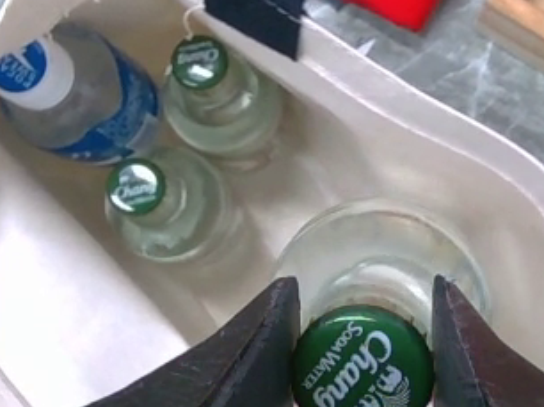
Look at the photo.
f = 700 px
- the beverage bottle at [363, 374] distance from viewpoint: 13.3 centimetres
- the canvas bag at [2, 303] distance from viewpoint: 32.2 centimetres
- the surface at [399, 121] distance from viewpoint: 25.3 centimetres
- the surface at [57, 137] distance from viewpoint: 34.4 centimetres
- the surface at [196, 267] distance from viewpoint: 48.8 centimetres
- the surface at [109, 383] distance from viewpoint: 32.0 centimetres
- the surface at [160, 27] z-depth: 33.5 centimetres
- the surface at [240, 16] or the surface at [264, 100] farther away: the surface at [264, 100]
